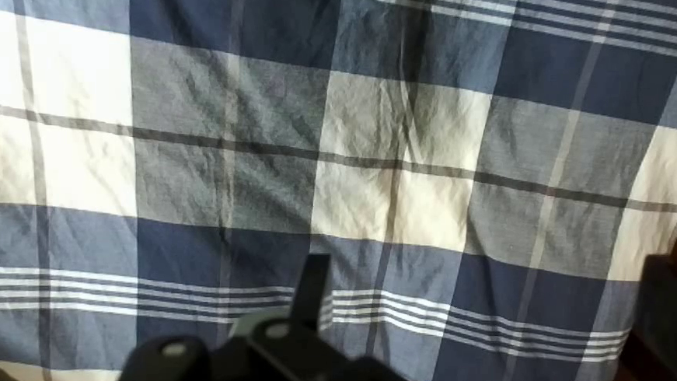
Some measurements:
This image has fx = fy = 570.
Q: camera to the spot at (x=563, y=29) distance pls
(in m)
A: 0.480 metres
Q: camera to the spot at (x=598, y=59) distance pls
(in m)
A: 0.490 metres
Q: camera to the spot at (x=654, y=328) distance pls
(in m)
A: 0.144 metres
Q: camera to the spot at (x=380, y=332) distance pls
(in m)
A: 0.597 metres
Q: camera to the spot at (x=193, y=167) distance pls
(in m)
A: 0.501 metres
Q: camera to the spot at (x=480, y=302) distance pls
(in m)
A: 0.577 metres
